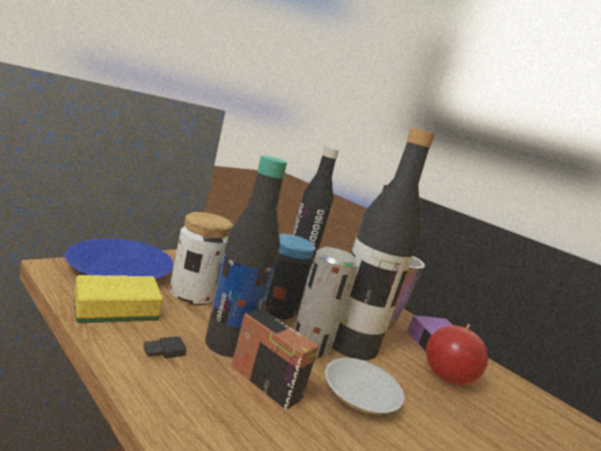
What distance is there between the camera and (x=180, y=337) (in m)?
0.486

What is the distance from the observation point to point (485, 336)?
3.238ft

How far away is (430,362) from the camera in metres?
0.559

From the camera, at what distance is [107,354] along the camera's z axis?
44.3 cm

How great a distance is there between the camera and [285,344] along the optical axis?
42.6 centimetres

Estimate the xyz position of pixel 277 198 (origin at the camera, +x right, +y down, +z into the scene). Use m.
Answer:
(-0.025, -0.030, 0.464)

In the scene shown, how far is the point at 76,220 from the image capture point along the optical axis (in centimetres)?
95.4

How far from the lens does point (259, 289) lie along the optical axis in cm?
47.6

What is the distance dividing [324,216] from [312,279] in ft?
1.060

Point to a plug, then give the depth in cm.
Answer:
(166, 347), 46.1 cm

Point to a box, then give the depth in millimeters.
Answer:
[274,358], 435 millimeters

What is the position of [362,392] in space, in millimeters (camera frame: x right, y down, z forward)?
(71, 191, 487)

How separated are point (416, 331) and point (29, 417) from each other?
989mm

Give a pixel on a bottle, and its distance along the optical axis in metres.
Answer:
(383, 253), 0.519 metres

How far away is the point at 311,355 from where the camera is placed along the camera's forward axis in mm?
429

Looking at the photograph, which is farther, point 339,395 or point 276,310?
point 276,310

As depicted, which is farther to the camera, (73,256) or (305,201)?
(305,201)

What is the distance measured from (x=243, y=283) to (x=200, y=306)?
14.7 cm

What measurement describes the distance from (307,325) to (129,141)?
0.678 metres

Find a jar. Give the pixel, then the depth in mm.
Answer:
[199, 257], 557 mm

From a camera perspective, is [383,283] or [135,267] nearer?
[383,283]
